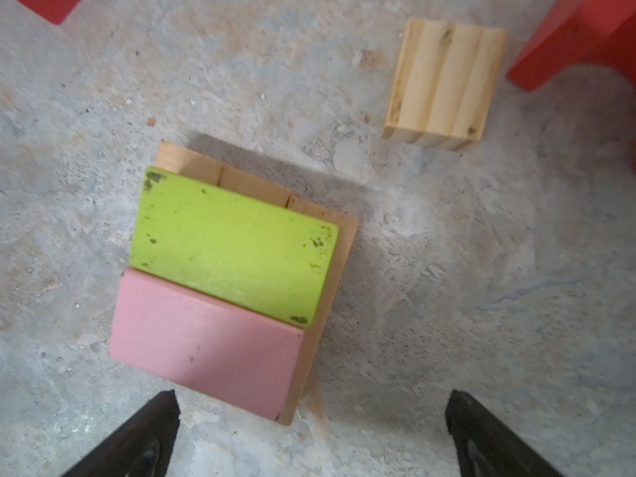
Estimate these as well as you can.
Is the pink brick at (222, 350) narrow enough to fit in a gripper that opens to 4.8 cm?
yes

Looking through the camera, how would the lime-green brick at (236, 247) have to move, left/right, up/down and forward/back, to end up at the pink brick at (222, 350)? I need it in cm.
left by 0.5 cm, down by 2.9 cm, forward by 0.4 cm

